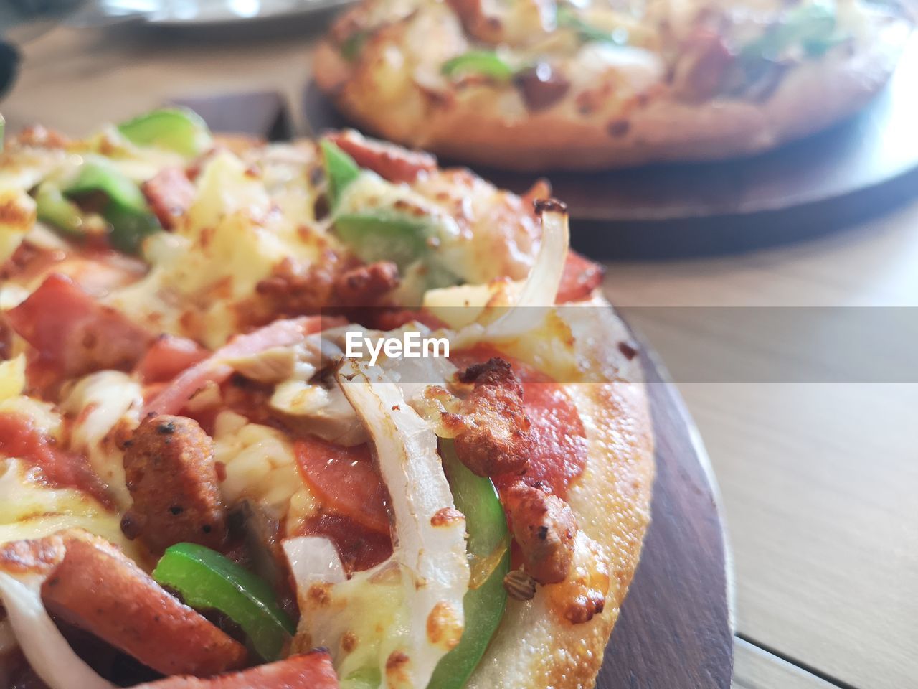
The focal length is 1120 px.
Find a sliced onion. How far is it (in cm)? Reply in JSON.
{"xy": [531, 288], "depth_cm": 24.9}
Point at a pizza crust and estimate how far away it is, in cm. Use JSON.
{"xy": [608, 132], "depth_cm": 38.8}
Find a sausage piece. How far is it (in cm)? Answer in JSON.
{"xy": [173, 485], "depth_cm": 21.2}
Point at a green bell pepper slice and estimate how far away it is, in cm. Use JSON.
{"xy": [226, 594], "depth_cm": 20.6}
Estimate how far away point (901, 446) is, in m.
0.29
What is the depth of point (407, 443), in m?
0.21
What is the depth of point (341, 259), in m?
0.28
